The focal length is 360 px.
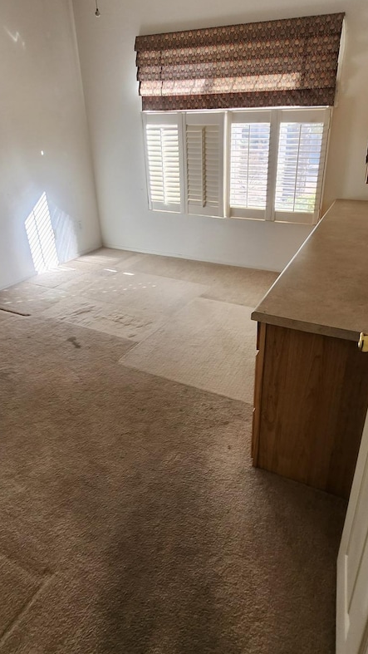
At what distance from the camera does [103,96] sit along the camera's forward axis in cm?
372

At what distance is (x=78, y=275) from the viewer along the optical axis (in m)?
3.84

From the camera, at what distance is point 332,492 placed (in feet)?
5.33

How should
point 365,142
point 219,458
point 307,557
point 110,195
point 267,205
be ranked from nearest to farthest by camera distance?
point 307,557
point 219,458
point 365,142
point 267,205
point 110,195

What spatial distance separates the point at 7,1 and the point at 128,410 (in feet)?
11.6

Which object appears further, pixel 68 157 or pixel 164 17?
pixel 68 157

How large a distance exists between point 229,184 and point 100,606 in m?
3.25

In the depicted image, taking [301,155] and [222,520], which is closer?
[222,520]

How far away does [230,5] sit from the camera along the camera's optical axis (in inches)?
110

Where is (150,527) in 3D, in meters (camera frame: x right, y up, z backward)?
(-0.12, -0.76, -1.54)

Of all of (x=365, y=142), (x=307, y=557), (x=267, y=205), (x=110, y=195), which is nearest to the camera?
(x=307, y=557)

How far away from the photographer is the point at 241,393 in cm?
218

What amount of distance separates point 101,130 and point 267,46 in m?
2.01

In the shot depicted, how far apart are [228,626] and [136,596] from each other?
1.02 feet

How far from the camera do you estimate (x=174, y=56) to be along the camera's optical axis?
122 inches

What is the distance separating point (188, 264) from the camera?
4.01 meters

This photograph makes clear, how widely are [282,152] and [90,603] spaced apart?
3284 millimetres

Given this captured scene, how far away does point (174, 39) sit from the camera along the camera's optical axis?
3048 millimetres

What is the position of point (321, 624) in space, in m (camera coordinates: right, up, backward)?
(0.43, -0.91, -1.25)

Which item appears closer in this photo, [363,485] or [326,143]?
[363,485]

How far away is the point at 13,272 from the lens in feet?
12.0

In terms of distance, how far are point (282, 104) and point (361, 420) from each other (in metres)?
2.70

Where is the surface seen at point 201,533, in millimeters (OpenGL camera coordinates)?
(72, -775, -1507)
